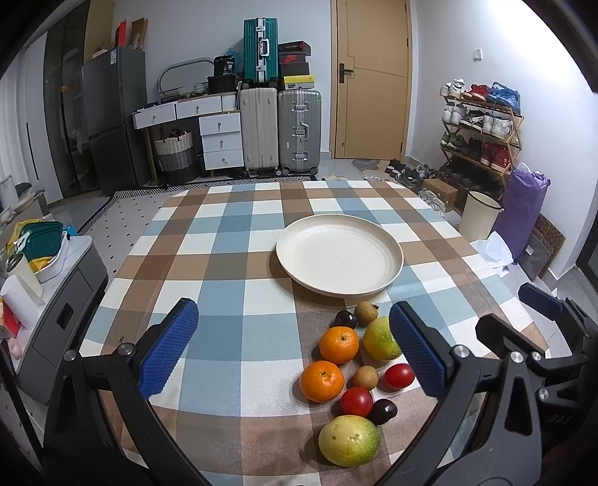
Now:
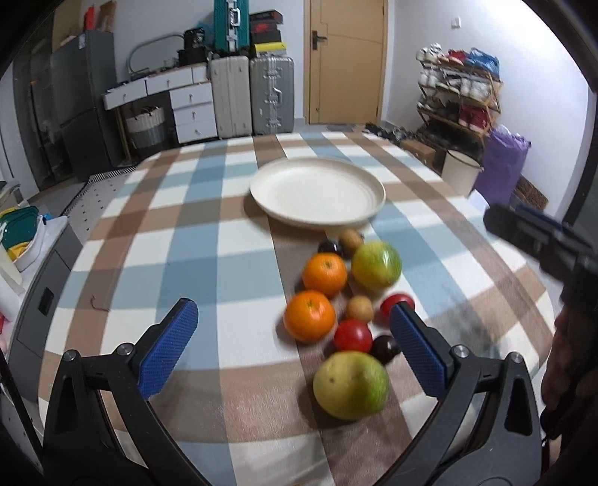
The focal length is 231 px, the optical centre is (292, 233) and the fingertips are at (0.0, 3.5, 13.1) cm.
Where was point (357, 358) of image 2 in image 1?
[357, 421]
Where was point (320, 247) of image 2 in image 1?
[337, 316]
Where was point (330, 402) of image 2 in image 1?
[331, 453]
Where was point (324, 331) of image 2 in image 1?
[333, 394]
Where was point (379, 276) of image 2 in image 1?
[387, 351]
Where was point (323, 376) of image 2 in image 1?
[327, 434]
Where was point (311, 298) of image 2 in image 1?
[325, 367]
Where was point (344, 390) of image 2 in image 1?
[342, 446]
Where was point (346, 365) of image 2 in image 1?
[347, 426]
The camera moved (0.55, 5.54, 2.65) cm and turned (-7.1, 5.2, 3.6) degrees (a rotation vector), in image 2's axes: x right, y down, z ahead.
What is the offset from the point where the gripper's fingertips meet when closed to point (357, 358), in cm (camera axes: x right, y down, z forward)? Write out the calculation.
In image 1: (357, 421)
Lens distortion: too large to triangulate
Estimated depth ~ 15.1 cm
Right of the camera ~ 4.9 cm
Down from the camera ~ 9.4 cm
From the fingertips = (right, down, depth) - fingertips = (4.9, 9.4, 15.1) - (0.0, 3.5, 13.1) = (4.9, 5.9, 2.0) cm
Would the fingertips close on that exact spot? no
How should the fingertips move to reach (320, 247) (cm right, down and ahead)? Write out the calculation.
In image 1: (337, 316)
Lens distortion: too large to triangulate
Estimated depth ~ 28.4 cm
Right of the camera = (x - centre x) * depth / focal length = (320 - 292) * 28.4 / 231 = 3.4 cm
Down from the camera = (y - centre y) * depth / focal length = (247 - 233) * 28.4 / 231 = 1.7 cm
From the fingertips = (right, down, depth) - fingertips = (3.4, 1.7, 28.4) - (0.0, 3.5, 13.1) = (3.4, -1.8, 15.3) cm
Would the fingertips close on that exact spot? no
